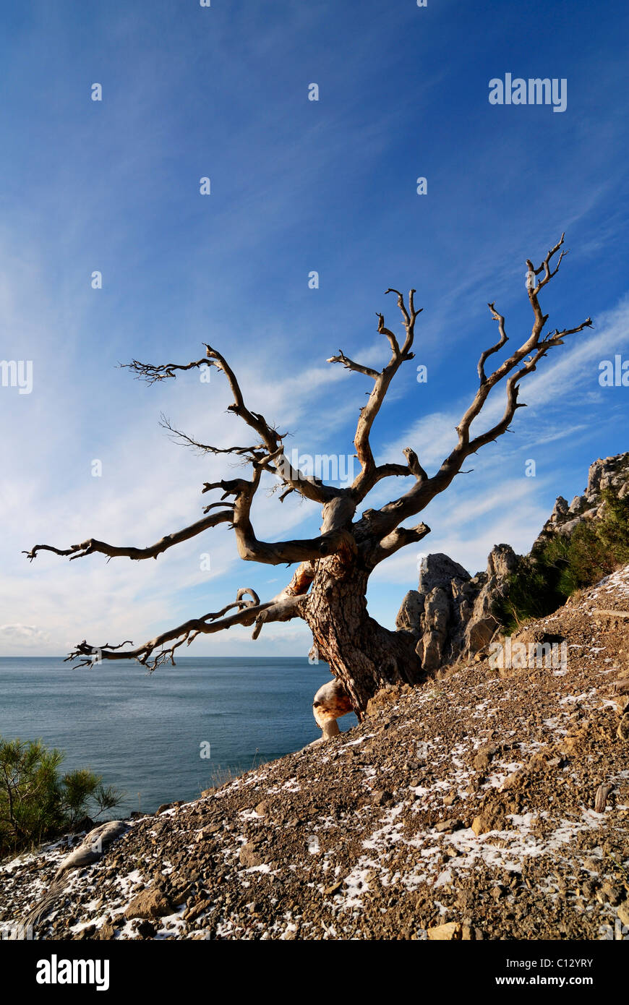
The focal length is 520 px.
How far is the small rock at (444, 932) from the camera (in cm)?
305.1
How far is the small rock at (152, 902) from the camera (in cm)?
410.2
